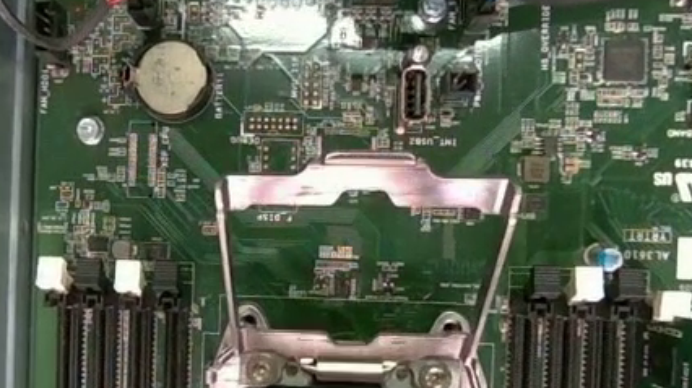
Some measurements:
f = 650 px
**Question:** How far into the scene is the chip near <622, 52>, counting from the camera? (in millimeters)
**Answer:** 171 millimeters

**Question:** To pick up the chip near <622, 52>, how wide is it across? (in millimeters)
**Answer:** 11 millimeters

